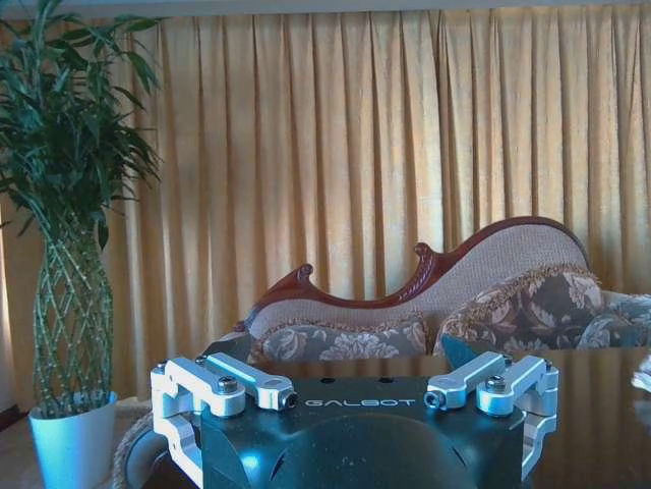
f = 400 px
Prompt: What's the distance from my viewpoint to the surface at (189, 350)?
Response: 241cm.

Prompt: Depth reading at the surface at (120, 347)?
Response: 239cm.

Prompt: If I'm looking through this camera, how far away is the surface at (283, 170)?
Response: 241cm.

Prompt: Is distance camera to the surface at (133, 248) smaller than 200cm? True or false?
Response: False.

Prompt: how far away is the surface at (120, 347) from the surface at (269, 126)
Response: 160cm.

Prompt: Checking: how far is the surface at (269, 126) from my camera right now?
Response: 240cm.

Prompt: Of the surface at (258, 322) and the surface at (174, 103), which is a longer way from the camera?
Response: The surface at (174, 103).

